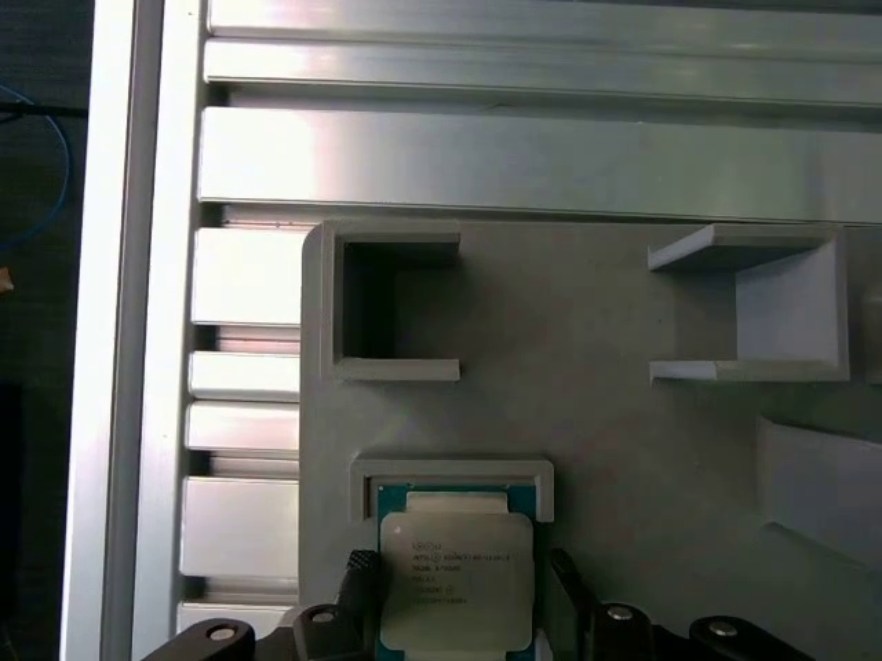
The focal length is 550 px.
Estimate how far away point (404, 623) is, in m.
0.15
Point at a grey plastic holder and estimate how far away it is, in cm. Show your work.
Location: (788, 267)
Edge pixels: (749, 226), (749, 380)
Size in the image = 380 - 226 = 154 px
Real size ≈ 3.7 cm
Depth = focal length × real size / size in the image = 550 × 3.7 / 154 = 13.2 cm
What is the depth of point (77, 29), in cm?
102.4
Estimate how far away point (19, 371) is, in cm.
100.1
